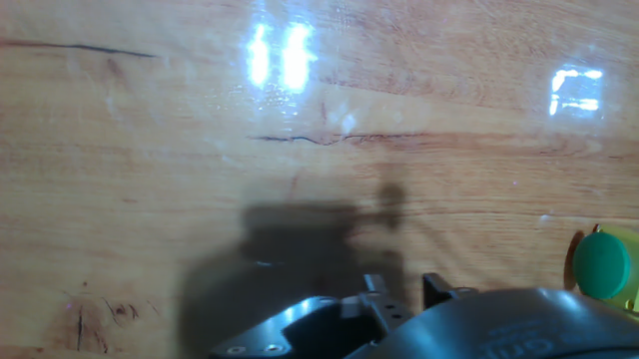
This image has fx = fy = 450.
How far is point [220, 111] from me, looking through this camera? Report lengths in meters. 0.401 m
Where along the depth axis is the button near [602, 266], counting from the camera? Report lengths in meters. 0.417 m
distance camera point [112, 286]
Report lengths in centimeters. 41.1 cm
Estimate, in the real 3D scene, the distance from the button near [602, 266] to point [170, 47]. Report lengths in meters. 0.435 m
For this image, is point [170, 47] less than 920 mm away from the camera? yes
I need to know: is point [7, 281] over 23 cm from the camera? yes
